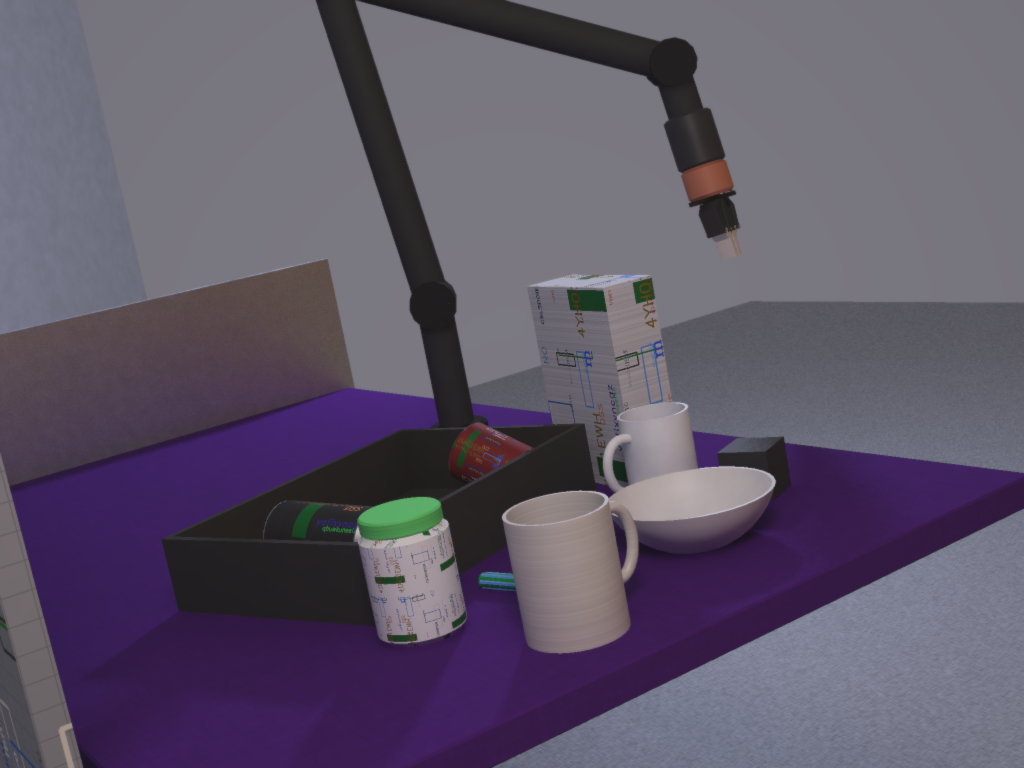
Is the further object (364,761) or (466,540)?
(466,540)

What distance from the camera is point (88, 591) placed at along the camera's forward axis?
1.466 metres

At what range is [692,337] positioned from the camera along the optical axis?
680.8 cm

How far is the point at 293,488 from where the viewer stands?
146.5 centimetres

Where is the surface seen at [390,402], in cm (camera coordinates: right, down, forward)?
(-19.9, 3.0, 222.7)

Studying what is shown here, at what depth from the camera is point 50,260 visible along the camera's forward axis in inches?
210.86

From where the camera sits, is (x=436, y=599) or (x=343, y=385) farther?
(x=343, y=385)

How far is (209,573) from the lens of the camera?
4.258 feet

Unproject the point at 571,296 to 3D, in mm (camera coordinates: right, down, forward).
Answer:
(64, -94, 1458)

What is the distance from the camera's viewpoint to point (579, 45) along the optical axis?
1.722 m

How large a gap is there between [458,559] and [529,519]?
19.6 centimetres

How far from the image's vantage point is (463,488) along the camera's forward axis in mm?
1301

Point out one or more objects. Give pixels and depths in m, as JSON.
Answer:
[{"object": "jar", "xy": [411, 572], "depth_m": 1.106}]

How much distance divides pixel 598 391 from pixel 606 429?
42 mm

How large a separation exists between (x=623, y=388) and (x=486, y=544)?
0.754 ft

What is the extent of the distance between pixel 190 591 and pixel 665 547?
0.466 meters

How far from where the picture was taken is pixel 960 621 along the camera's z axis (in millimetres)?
2886

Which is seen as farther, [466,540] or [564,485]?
[564,485]
